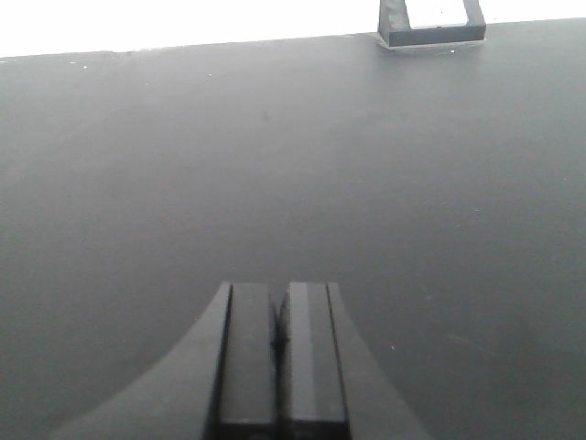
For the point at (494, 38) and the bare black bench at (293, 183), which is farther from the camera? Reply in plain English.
It's the point at (494, 38).
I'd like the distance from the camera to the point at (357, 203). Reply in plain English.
It's 382mm away.
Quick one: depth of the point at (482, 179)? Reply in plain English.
Somewhere near 399mm.
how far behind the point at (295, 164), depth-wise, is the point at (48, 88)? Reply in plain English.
That's about 236mm.
